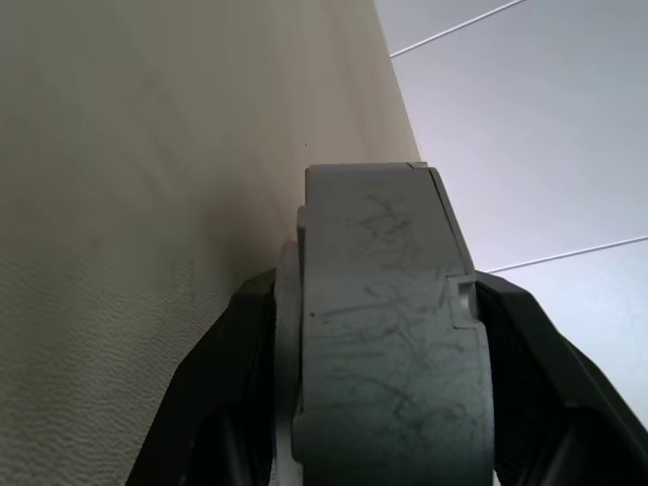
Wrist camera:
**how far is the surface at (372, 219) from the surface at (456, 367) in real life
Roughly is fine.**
Somewhere around 32 millimetres.

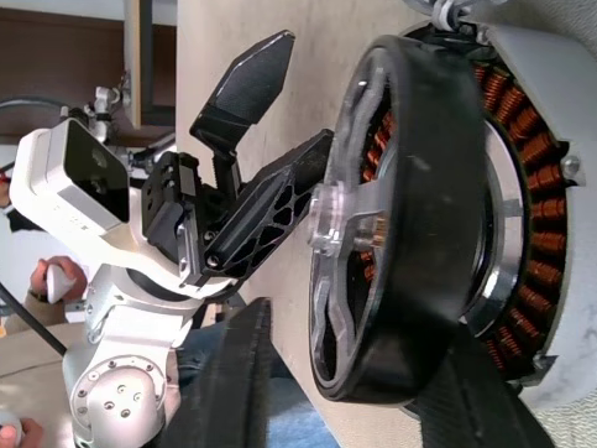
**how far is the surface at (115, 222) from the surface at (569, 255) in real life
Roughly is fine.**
Somewhere around 171 millimetres.

